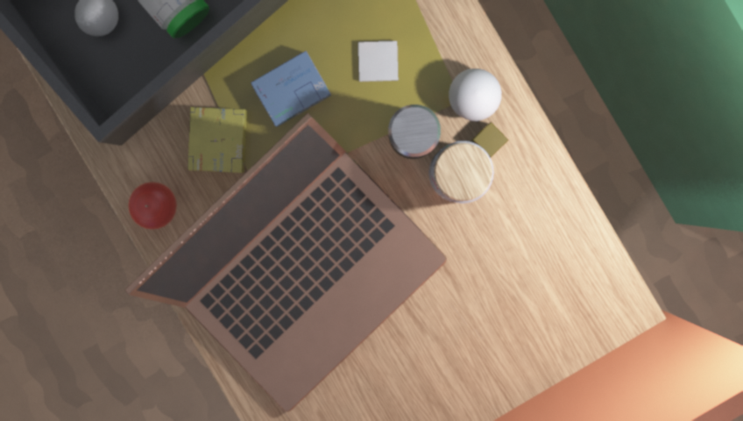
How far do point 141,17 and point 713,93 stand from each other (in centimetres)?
81.8

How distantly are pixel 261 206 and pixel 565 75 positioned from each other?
105.9 centimetres

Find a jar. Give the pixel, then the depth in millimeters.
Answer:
(461, 172), 1398 millimeters

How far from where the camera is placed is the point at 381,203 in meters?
1.496

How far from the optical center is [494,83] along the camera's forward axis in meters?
1.446

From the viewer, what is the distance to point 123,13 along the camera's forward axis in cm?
150.5

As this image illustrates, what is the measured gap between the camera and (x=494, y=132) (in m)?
1.472

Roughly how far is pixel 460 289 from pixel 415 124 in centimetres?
26.1

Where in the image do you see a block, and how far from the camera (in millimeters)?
(490, 139), 1472 millimeters

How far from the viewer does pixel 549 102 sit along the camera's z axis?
2288 mm

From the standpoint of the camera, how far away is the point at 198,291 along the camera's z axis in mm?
1493

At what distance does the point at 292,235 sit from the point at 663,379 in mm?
526

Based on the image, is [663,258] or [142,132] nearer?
[142,132]

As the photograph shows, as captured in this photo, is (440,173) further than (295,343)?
No

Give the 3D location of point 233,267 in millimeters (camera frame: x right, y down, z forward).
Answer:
(-188, 78, 1501)

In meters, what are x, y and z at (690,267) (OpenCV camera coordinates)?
(0.663, 0.117, 2.290)

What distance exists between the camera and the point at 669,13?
1577mm

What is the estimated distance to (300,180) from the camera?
4.753 feet

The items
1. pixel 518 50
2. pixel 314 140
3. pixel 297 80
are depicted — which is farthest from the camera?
pixel 518 50
